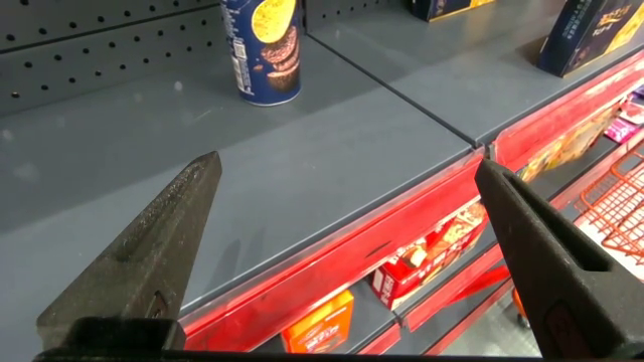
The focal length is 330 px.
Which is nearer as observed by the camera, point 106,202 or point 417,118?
point 106,202

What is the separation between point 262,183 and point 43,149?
182mm

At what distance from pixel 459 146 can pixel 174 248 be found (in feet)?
0.772

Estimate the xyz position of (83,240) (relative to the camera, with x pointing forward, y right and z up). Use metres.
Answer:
(0.209, -0.151, -0.034)

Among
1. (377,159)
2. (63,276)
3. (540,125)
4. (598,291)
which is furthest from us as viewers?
(540,125)

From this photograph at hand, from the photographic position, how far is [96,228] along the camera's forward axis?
0.215 m

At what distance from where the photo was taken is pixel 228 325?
19.6 cm

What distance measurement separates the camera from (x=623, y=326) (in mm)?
66

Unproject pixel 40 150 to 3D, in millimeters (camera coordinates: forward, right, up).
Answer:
(261, -223, 30)

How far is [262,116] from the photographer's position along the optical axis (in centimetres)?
28.9

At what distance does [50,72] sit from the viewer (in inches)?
11.24

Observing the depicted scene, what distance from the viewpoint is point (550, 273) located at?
8.5 cm

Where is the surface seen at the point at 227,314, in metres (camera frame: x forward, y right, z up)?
(0.192, -0.054, -0.073)

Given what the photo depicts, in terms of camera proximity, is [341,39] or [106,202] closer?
[106,202]

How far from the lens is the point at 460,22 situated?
0.430 metres

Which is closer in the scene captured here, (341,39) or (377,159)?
(377,159)

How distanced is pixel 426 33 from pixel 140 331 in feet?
1.418

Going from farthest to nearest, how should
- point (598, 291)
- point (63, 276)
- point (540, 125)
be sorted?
point (540, 125) → point (63, 276) → point (598, 291)

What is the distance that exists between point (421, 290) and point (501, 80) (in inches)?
17.02

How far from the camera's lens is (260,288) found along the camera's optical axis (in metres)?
0.197

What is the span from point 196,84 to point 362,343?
481 mm

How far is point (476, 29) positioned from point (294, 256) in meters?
0.389

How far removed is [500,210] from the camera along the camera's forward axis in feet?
0.362
